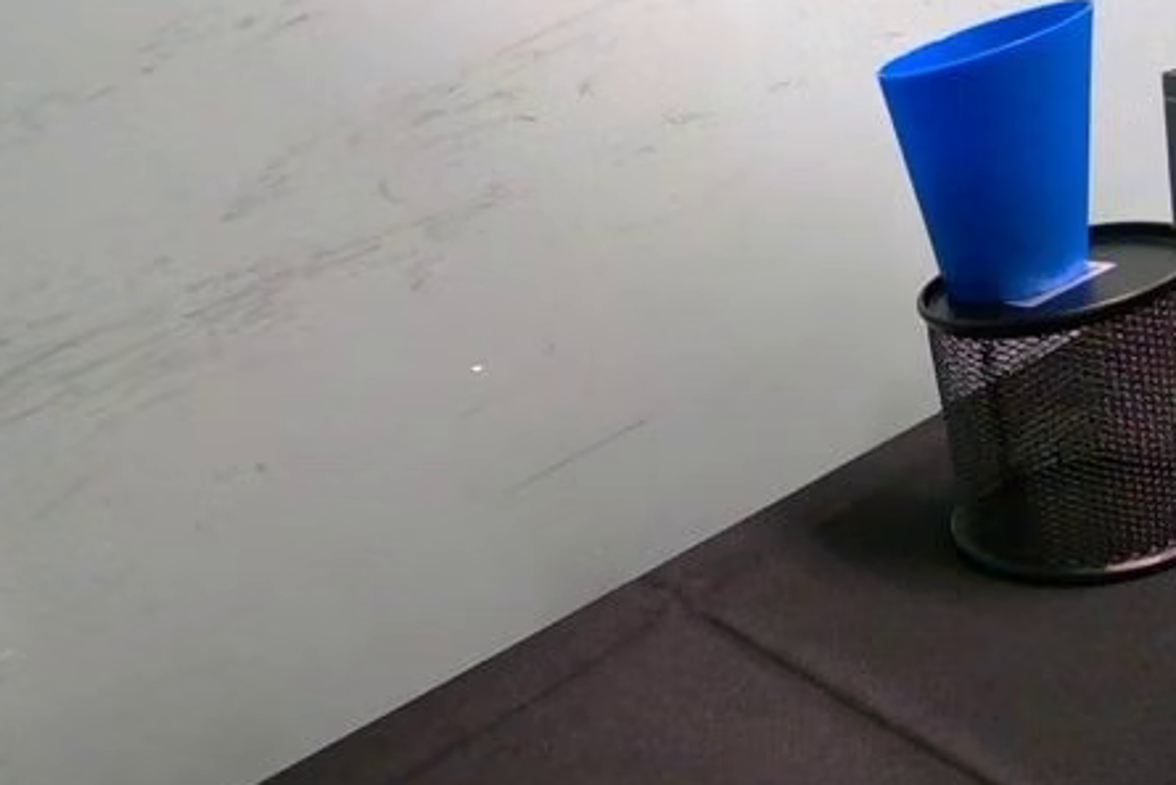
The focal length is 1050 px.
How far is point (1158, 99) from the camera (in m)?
0.792
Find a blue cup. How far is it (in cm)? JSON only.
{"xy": [987, 104], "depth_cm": 31.7}
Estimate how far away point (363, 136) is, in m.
0.629
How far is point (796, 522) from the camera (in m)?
0.457
